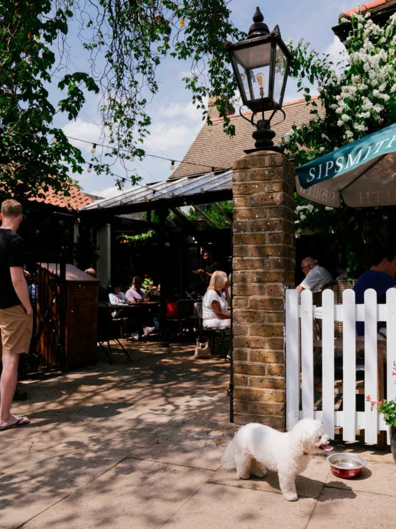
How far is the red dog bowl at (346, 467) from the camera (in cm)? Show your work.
Endpoints: (328, 463), (365, 463)
Physical span ≈ 24.1 cm
Apparent span = 365 - 328 = 37 px
Focal length ≈ 430 px
Distance = focal length · physical span / apparent span = 430 · 24.1 / 37 = 280.1 cm
